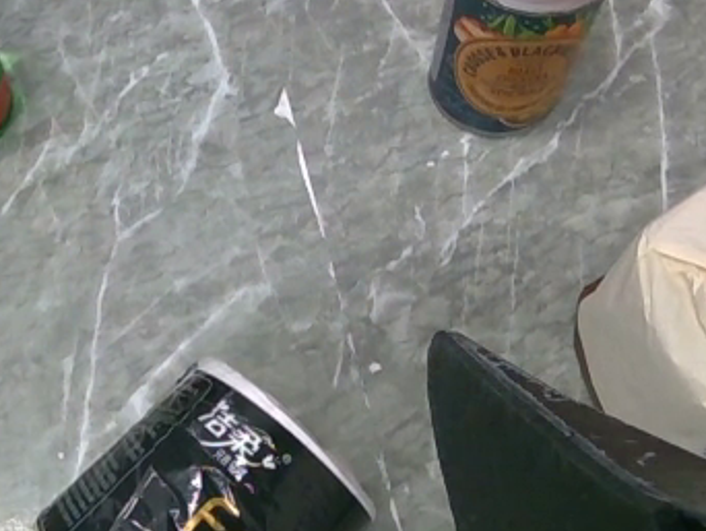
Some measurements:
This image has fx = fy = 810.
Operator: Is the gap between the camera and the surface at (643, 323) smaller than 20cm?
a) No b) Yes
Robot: a)
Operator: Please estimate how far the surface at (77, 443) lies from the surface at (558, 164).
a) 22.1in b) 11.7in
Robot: b)
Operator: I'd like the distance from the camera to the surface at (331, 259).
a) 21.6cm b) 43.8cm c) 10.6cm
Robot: b)
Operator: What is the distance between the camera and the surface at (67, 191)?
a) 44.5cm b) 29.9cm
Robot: a)
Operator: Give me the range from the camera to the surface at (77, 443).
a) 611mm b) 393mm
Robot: b)
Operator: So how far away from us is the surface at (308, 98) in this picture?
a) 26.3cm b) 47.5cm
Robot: b)
